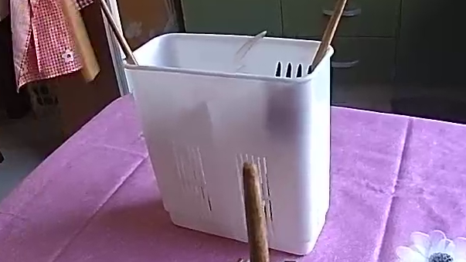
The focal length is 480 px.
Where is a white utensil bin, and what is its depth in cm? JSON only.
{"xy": [219, 102], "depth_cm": 30.9}
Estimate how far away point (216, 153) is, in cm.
33.9
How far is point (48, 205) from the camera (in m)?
0.46
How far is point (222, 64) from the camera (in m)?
0.36
